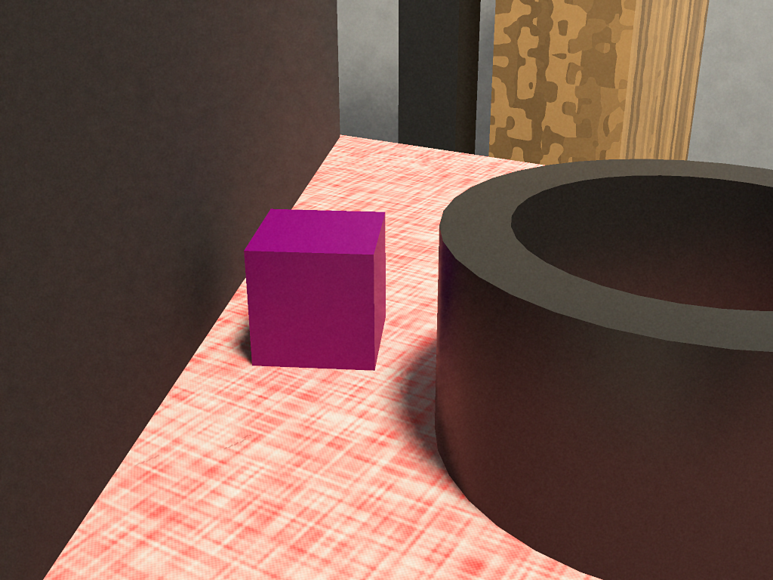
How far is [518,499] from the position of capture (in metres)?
0.16

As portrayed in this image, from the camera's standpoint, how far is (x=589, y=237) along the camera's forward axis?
216mm

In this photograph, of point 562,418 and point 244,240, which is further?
point 244,240

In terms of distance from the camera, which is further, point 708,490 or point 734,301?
point 734,301

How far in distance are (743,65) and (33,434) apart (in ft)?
10.61

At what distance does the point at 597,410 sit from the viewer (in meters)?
0.14

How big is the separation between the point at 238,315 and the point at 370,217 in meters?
0.05

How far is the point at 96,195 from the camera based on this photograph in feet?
0.56

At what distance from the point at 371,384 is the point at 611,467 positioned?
8.2 centimetres

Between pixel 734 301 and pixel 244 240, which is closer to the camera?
pixel 734 301

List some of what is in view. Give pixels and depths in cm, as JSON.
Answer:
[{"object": "cube", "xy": [317, 288], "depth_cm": 21.6}]

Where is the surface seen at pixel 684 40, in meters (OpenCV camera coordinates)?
(0.556, -0.466, 1.666)

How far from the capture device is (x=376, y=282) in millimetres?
220

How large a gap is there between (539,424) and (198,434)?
8.2cm

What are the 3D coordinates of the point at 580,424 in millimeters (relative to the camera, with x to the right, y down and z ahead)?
(32, 22, 147)

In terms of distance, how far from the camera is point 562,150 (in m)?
1.52

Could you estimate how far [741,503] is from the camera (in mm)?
141

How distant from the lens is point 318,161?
388 mm
